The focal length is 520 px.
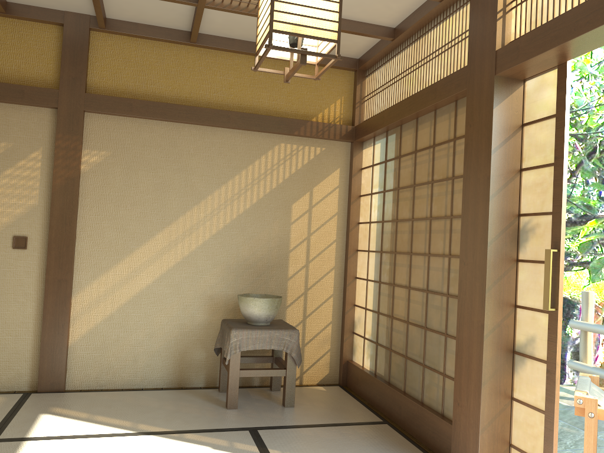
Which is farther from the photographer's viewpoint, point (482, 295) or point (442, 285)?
point (442, 285)

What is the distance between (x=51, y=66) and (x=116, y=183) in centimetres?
104

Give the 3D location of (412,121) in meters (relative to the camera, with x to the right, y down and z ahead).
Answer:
(0.83, -0.79, 3.94)

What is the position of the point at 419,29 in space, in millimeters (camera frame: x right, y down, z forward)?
(872, -1466, 3897)

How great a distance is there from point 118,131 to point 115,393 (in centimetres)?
210

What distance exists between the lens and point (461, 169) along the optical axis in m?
3.26

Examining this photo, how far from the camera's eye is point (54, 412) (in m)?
3.60

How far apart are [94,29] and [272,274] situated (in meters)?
2.50

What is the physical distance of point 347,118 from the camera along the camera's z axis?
4872 mm

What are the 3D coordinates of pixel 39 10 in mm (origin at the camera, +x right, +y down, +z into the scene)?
(-2051, -1687, 4093)

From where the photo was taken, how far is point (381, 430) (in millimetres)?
3586

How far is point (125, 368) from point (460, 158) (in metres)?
3.08

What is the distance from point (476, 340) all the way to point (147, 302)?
2688 millimetres

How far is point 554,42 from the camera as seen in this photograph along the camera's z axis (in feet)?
8.00

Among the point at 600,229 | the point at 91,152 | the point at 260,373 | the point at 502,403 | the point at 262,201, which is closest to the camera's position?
the point at 502,403

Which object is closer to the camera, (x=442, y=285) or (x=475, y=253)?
(x=475, y=253)

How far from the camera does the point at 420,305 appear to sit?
3646 mm

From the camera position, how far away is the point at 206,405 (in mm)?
3930

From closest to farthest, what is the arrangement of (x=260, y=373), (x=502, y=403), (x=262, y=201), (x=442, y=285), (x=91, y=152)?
(x=502, y=403)
(x=442, y=285)
(x=260, y=373)
(x=91, y=152)
(x=262, y=201)

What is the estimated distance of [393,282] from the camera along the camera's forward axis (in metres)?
4.06

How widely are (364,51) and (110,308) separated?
10.2 ft

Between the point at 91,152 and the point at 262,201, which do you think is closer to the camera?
the point at 91,152

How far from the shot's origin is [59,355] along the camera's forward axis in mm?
4077
